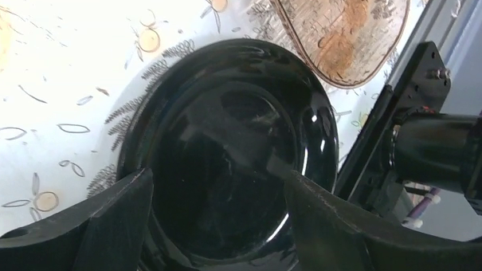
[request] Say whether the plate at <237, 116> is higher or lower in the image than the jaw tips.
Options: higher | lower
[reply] higher
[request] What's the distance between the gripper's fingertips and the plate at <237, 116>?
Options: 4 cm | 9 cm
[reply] 4 cm
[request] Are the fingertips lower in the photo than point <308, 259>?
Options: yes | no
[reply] no
